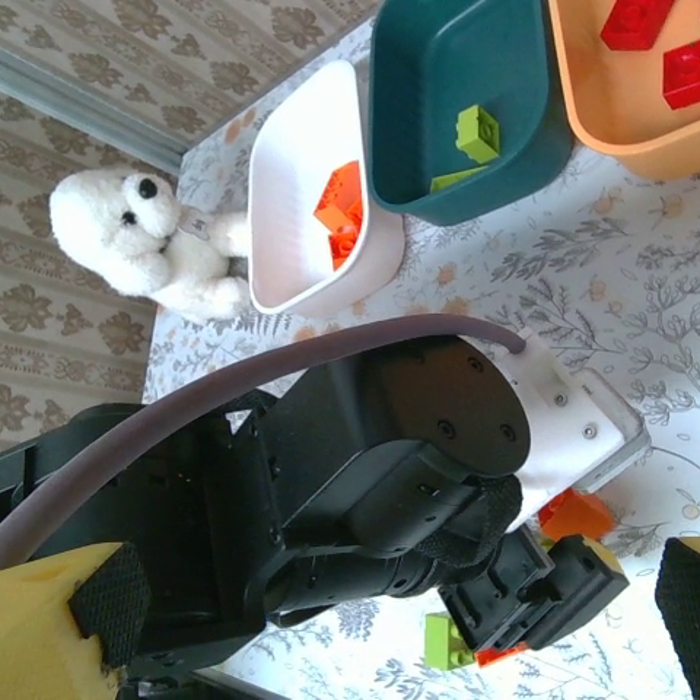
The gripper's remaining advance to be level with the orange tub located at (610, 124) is 34.2 cm.
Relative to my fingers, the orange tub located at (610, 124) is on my right.
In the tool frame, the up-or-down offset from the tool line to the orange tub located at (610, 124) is 4.8 cm up.
